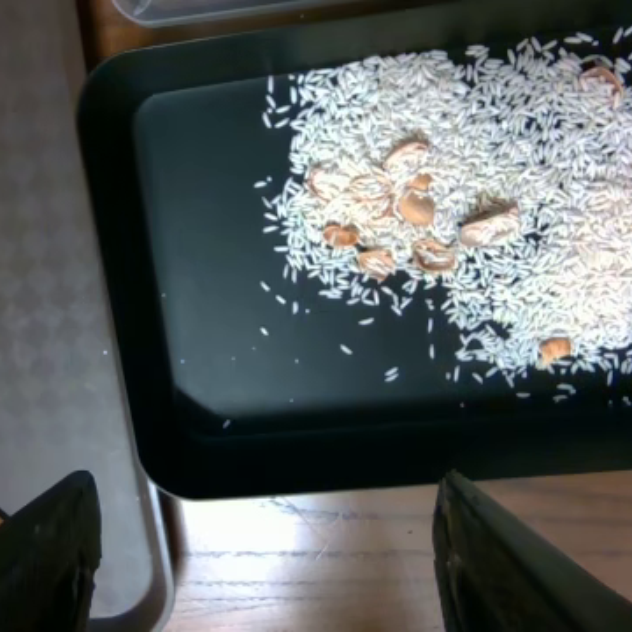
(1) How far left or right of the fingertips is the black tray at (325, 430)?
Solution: Roughly 1.2 inches right for the black tray at (325, 430).
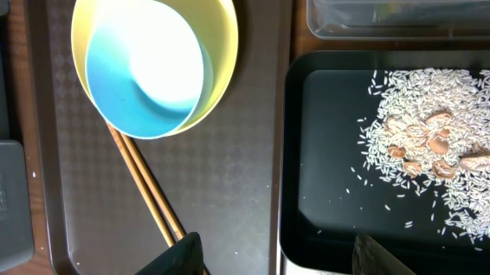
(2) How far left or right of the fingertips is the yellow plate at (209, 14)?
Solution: Roughly 2.5 inches left for the yellow plate at (209, 14).
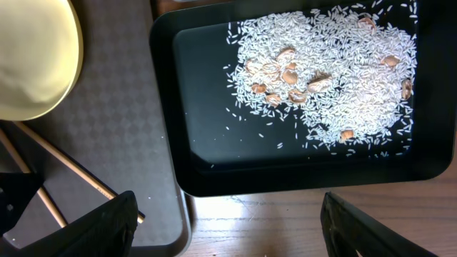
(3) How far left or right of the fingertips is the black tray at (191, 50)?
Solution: Roughly 1.6 inches left for the black tray at (191, 50).
